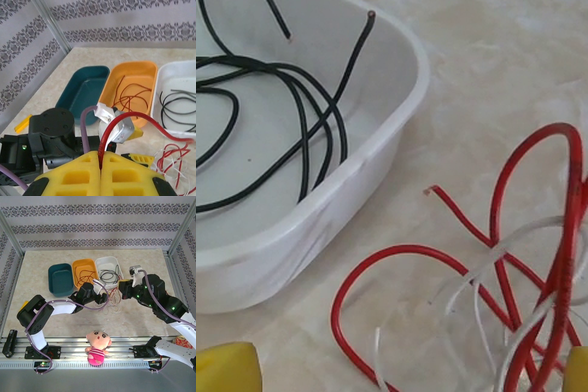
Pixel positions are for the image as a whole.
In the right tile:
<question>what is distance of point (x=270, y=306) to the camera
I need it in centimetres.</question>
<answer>20.2 cm or so.</answer>
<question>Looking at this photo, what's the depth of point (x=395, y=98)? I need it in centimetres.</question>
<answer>I'd say 23.6 cm.</answer>
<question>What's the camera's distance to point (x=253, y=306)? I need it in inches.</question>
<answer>7.9 in, roughly.</answer>
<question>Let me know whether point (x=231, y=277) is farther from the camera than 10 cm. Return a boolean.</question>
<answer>true</answer>
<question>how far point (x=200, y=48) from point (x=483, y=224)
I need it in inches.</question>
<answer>7.9 in or so.</answer>
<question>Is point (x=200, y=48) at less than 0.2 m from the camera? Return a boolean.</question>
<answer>false</answer>
